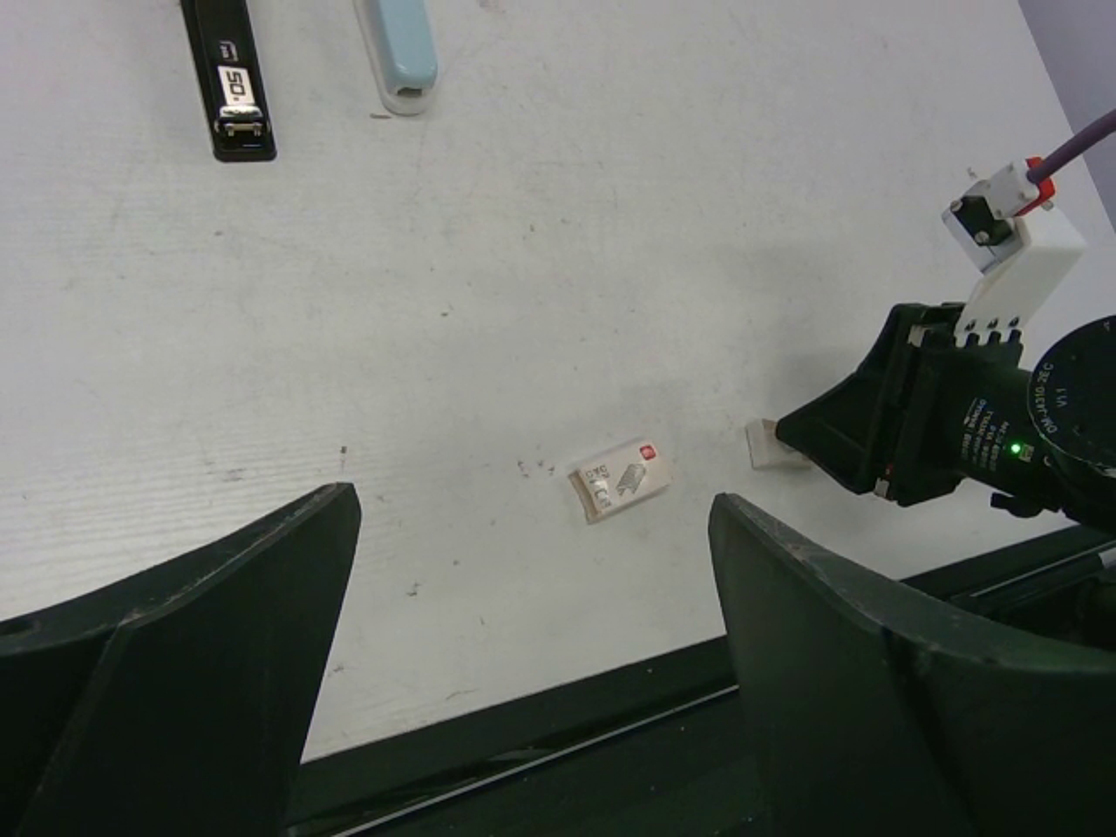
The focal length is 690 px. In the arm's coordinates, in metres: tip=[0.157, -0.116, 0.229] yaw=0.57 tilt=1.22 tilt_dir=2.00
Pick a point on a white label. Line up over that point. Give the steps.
White label: at (234, 77)
Spot straight below the gripper: (390, 582)
Gap right in the picture ≈ -0.106 m
Gap up in the picture ≈ 0.245 m
Picture right, in the arm's axes = (cos(yaw), sin(yaw)) = (cos(0.57), sin(0.57)) = (0.842, 0.540)
Picture up, in the arm's axes = (-sin(yaw), cos(yaw)) = (-0.540, 0.842)
Move = gap right × picture right + gap up × picture up = -0.106 × (0.842, 0.540) + 0.245 × (-0.540, 0.842) = (-0.222, 0.149) m
Target = tip + move = (0.157, -0.116) + (-0.222, 0.149) = (-0.065, 0.033) m
Distance to move = √((-0.222)² + 0.149²) = 0.267 m
Lined up to begin with (within 0.02 m)? 0.267 ≥ 0.02, so no
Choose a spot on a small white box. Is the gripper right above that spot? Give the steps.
Small white box: at (625, 475)
Spot straight below the gripper: (390, 582)
Gap right in the picture ≈ 0.122 m
Gap up in the picture ≈ 0.063 m
Picture right, in the arm's axes = (cos(yaw), sin(yaw)) = (cos(0.57), sin(0.57)) = (0.842, 0.540)
Picture up, in the arm's axes = (-sin(yaw), cos(yaw)) = (-0.540, 0.842)
Move = gap right × picture right + gap up × picture up = 0.122 × (0.842, 0.540) + 0.063 × (-0.540, 0.842) = (0.069, 0.119) m
Target = tip + move = (0.157, -0.116) + (0.069, 0.119) = (0.226, 0.003) m
Distance to move = √(0.069² + 0.119²) = 0.138 m
Lined up (within 0.02 m)? 0.138 ≥ 0.02, so no
